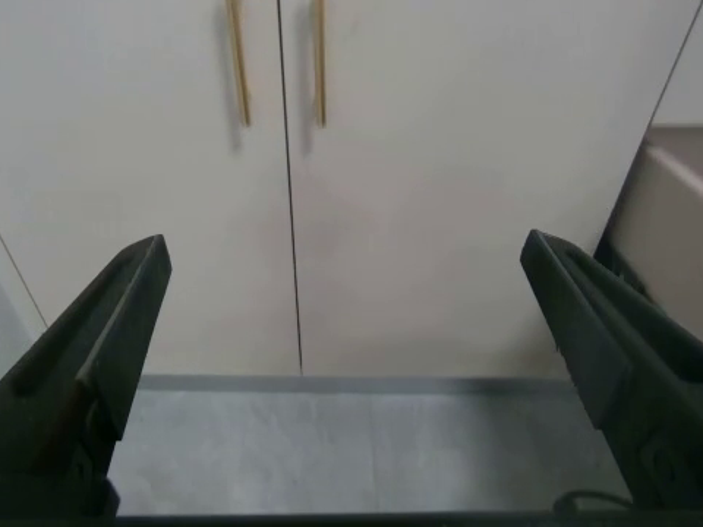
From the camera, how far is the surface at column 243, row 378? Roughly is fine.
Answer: roughly 90 centimetres
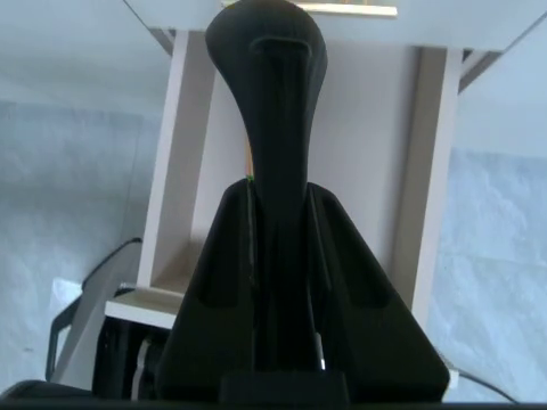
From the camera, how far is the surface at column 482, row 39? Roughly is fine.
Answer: roughly 36 centimetres
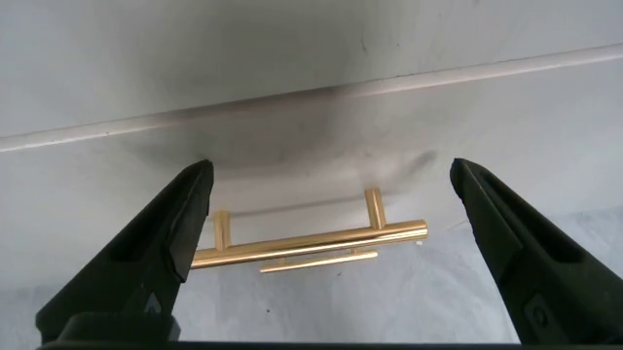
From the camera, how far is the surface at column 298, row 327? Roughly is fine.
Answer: roughly 60 centimetres
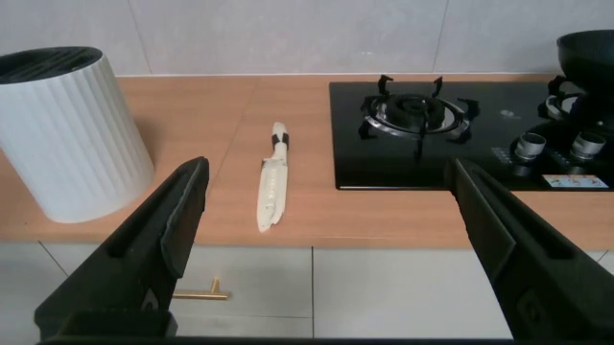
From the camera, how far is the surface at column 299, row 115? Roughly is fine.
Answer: roughly 67 centimetres
